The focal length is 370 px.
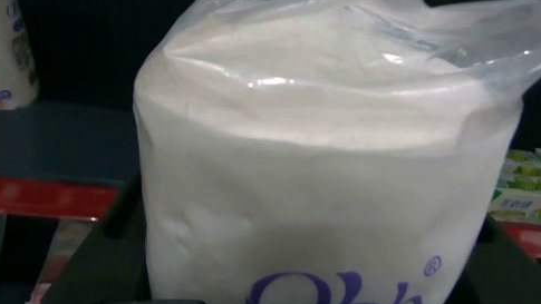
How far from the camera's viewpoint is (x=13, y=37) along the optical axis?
0.399 m

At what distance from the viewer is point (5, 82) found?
0.418 m

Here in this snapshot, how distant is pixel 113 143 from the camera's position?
0.435m

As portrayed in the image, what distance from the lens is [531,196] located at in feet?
1.496

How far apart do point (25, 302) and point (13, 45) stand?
496 millimetres

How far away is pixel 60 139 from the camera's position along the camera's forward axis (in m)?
0.423

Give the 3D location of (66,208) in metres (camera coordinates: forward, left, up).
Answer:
(0.379, 0.215, -0.060)

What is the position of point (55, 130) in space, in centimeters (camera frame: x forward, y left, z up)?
(43.2, 26.0, 2.5)

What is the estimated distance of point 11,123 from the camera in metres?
0.426

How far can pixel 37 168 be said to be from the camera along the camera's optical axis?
1.265ft

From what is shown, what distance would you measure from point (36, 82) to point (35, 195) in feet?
0.570

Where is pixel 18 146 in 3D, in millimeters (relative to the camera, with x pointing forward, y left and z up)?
(403, 286, 6)

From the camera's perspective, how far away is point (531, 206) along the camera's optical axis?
1.526ft

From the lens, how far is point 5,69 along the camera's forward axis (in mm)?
409
